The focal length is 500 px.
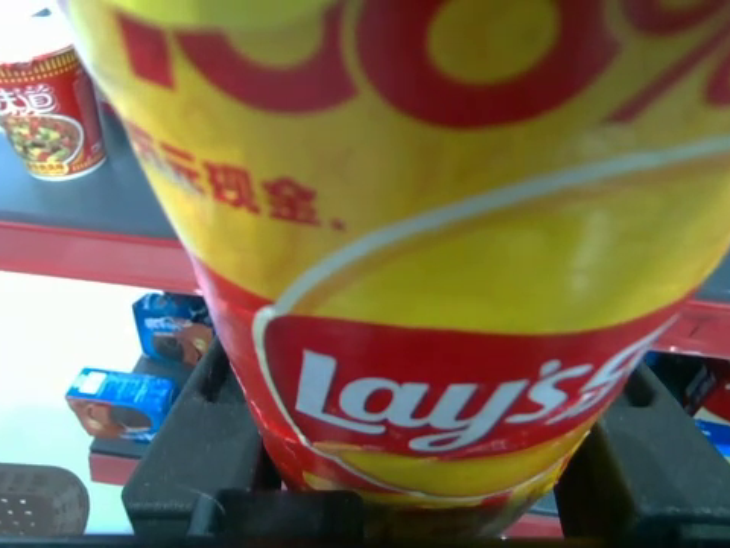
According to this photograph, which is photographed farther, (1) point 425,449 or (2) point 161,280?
(2) point 161,280

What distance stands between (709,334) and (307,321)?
41.3 centimetres

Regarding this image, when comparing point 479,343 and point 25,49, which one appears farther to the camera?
point 25,49

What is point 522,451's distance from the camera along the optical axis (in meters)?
0.07

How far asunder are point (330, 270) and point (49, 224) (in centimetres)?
40.7

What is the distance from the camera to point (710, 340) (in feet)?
1.22

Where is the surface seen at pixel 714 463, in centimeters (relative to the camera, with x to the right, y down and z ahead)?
(5.2, 2.8, 7.6)

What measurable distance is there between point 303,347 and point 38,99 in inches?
16.14

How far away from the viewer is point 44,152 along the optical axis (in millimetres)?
394

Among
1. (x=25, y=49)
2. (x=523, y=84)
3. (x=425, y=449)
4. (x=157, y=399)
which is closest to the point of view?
(x=523, y=84)

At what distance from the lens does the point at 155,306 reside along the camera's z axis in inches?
26.90

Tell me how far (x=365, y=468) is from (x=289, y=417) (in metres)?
0.01

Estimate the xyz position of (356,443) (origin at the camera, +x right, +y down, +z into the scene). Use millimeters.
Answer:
(-1, 21, 64)

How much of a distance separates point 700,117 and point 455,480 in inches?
2.07

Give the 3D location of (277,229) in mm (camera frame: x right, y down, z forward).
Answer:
(-7, -4, 42)

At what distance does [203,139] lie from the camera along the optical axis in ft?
0.13

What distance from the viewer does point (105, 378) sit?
0.65m

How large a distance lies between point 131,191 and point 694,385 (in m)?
0.76

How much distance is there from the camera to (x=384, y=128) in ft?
0.12

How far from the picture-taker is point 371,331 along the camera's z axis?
0.159 ft

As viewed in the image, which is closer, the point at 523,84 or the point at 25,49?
the point at 523,84

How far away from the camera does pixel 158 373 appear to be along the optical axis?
71.2 centimetres

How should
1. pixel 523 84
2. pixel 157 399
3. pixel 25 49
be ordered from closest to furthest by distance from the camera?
pixel 523 84
pixel 25 49
pixel 157 399
